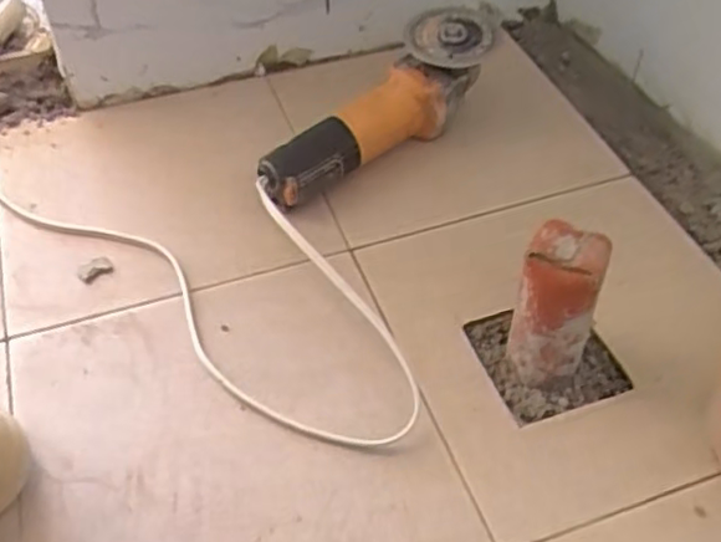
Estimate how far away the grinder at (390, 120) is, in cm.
75.5
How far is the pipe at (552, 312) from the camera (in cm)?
56.6
